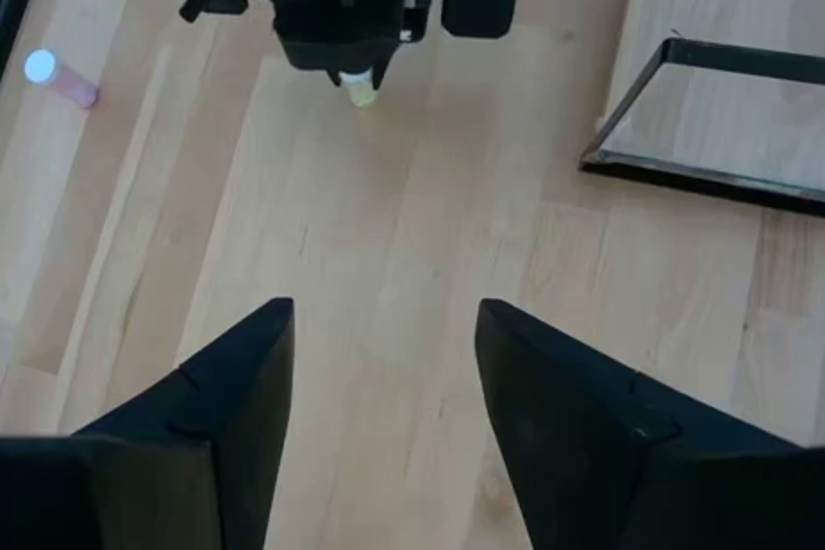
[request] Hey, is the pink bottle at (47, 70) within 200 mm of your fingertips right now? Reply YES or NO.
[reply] NO.
